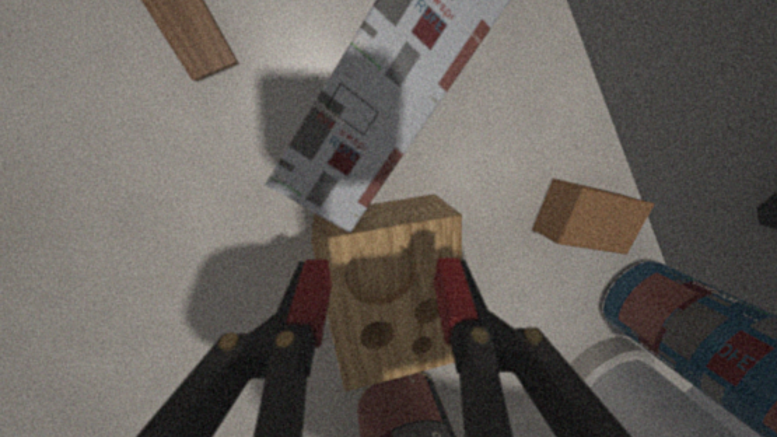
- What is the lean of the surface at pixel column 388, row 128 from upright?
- 90°
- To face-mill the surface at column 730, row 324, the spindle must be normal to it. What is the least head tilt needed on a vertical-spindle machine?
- 90°
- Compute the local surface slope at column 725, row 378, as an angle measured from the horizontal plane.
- 90°
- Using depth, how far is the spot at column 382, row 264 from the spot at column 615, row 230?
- 6 inches
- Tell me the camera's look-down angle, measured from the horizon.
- 66°
